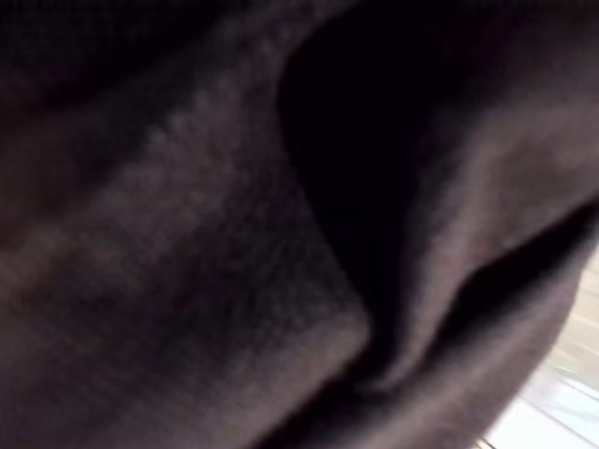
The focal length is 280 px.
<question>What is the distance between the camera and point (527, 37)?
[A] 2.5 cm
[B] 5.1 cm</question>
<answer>B</answer>
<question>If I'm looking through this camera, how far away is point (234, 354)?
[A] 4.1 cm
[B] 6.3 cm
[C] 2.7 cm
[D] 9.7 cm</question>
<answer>B</answer>
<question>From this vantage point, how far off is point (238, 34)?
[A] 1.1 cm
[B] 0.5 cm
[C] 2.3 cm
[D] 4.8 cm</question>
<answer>D</answer>
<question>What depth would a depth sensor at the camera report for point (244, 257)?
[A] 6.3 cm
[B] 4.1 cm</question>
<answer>A</answer>
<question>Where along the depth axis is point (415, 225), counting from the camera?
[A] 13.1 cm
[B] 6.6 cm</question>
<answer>B</answer>
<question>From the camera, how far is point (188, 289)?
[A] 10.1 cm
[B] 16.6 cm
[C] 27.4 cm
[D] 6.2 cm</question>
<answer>D</answer>
